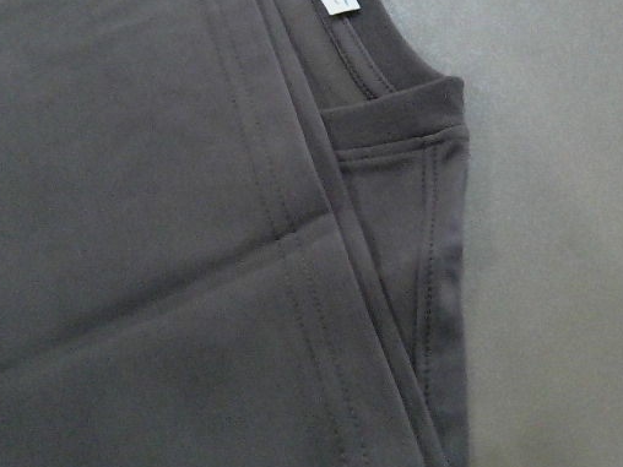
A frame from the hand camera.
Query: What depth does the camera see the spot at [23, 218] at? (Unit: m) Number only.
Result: 0.207
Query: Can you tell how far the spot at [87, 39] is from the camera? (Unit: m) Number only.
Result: 0.228
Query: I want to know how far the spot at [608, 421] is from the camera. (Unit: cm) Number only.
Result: 15.7
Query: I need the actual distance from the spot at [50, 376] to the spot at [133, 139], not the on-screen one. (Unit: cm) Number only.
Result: 8.6
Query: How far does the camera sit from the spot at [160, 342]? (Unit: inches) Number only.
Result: 7.3
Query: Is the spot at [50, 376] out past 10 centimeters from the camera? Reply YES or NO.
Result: YES
